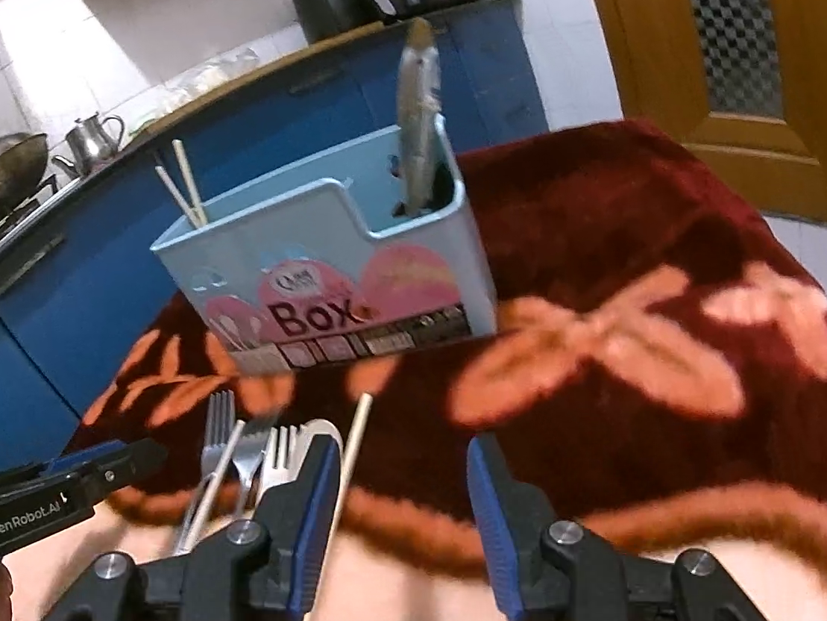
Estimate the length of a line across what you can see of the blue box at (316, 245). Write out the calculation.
True size ≈ 12.9 cm
Edges: (292, 164), (350, 360)
Size in the image = sqrt((350 - 292)^2 + (360 - 164)^2) = 204 px
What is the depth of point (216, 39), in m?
1.088
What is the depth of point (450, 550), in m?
0.159
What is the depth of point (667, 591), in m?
0.062
